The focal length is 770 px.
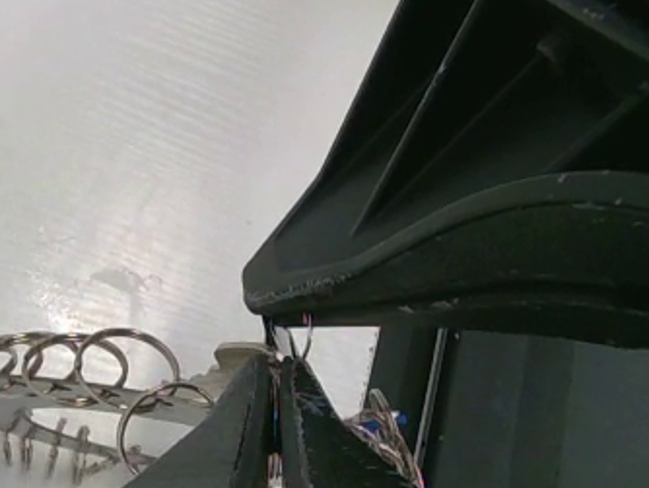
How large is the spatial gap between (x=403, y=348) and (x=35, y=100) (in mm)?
196

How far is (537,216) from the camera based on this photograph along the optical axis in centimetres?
9.3

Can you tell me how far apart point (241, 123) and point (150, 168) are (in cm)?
5.0

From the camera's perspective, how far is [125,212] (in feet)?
1.06

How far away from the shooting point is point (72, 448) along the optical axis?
11.20 inches

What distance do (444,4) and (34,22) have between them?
0.25 m

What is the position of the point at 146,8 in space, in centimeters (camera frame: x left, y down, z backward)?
(8.3, -10.9, -35.7)

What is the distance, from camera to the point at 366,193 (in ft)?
0.47

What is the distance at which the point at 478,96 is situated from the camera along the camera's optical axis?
127 mm

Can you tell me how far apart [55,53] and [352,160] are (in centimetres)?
22.9

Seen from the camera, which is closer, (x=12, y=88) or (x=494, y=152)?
(x=494, y=152)

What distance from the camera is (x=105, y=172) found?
32.5 cm

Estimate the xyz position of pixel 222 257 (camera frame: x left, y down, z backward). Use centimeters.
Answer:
(4.5, 0.6, -33.2)

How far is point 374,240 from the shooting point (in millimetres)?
133

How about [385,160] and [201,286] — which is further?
[201,286]

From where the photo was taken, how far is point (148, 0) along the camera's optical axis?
1.175 ft
